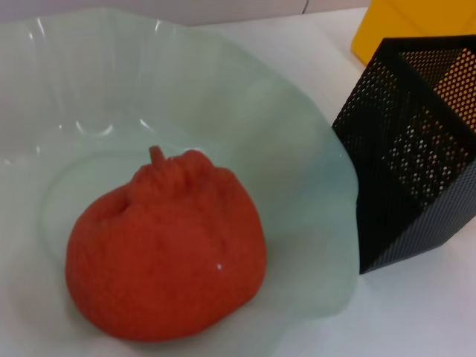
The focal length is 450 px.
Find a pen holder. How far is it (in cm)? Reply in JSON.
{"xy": [410, 163], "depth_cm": 21.7}
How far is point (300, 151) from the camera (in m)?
0.256
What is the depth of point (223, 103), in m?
0.284
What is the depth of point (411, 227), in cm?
22.7
